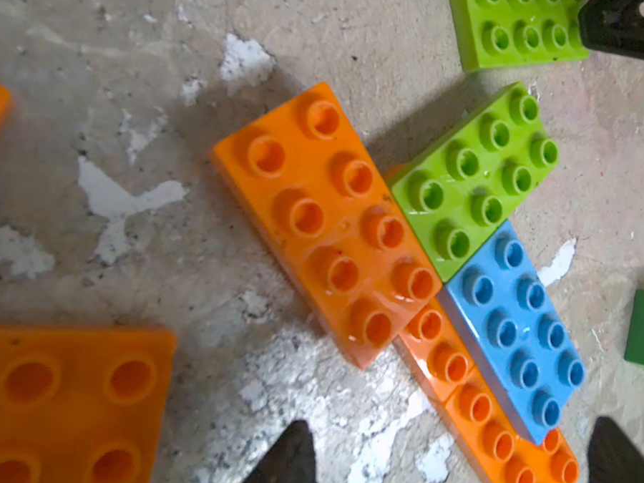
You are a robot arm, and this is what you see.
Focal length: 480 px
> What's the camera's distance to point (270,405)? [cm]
That's 14 cm.
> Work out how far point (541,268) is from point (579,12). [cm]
Best guess: 10 cm.
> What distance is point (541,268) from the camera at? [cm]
Close to 18 cm.
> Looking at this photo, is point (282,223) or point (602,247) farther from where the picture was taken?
The farther one is point (602,247).
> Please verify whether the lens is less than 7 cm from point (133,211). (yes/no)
No.
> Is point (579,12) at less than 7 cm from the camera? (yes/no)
No.
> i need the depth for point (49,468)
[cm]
Roughly 12 cm.
